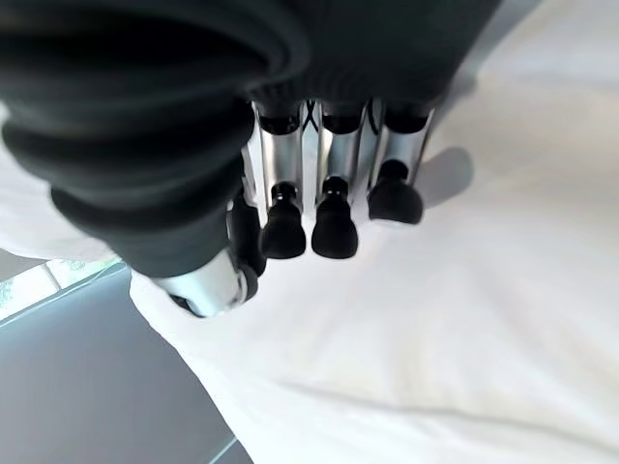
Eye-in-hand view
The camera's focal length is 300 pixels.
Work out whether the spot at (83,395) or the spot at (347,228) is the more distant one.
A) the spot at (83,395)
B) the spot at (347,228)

A

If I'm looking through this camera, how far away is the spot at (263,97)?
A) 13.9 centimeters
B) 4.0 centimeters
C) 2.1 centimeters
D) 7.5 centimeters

D

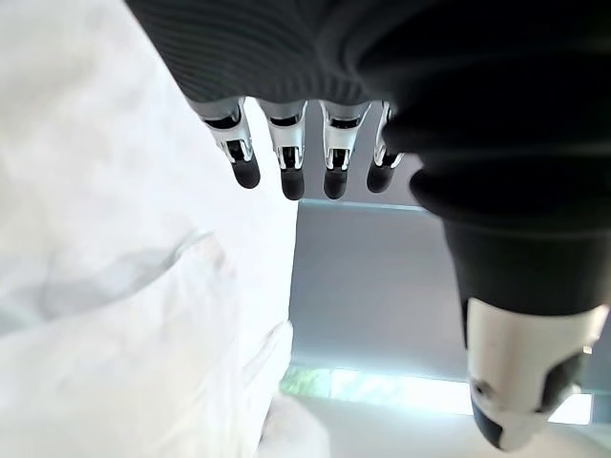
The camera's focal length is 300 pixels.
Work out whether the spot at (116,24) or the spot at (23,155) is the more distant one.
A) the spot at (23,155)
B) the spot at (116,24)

B

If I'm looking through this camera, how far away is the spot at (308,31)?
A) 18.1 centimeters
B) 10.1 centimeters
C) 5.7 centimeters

C

